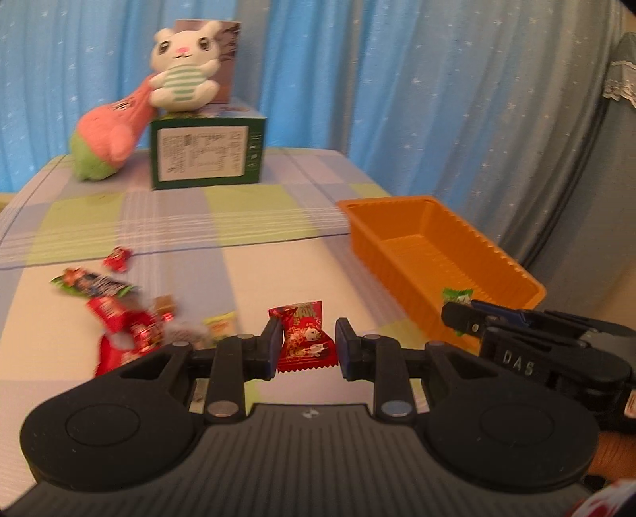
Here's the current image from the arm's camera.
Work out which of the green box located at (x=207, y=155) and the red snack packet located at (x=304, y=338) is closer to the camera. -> red snack packet
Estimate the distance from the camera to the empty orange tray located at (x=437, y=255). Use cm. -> 47
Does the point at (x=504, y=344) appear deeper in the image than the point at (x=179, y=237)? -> nope
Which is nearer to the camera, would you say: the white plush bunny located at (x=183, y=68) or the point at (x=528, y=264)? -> white plush bunny located at (x=183, y=68)
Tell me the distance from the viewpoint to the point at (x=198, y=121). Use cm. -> 43
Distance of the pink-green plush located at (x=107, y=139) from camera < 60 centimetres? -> yep
